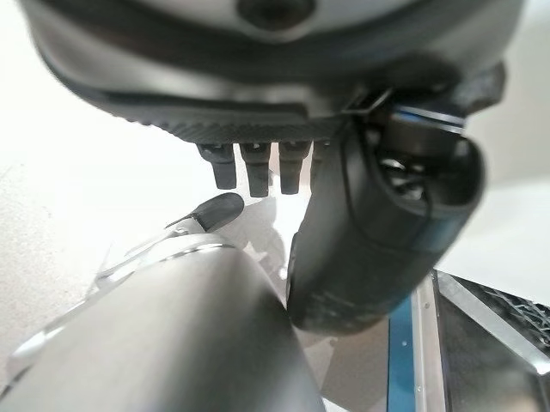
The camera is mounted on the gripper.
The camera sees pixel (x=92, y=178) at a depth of 0.532 meters.
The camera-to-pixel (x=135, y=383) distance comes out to 0.069 meters.
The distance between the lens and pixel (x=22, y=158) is 0.489 meters.
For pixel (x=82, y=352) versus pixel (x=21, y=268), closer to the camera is pixel (x=82, y=352).
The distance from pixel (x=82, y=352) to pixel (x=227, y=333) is 0.046 meters.
